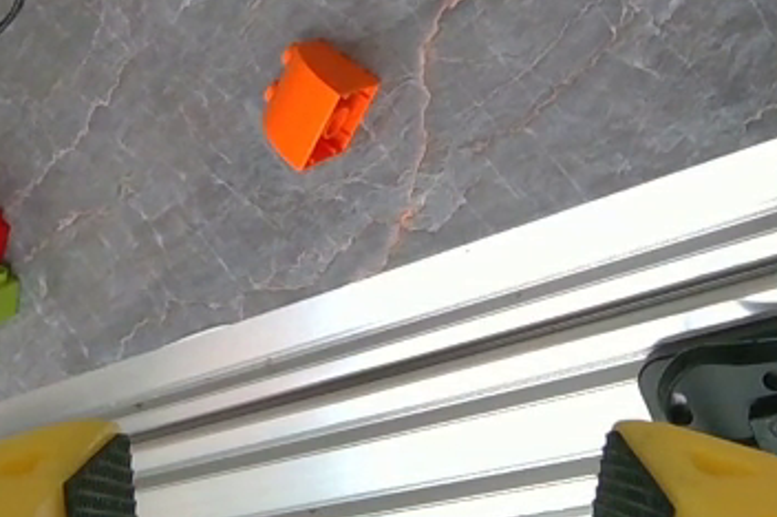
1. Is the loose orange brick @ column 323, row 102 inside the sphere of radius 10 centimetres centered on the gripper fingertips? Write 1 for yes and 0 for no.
0
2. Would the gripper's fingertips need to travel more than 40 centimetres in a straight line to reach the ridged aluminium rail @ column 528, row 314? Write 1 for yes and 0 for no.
0
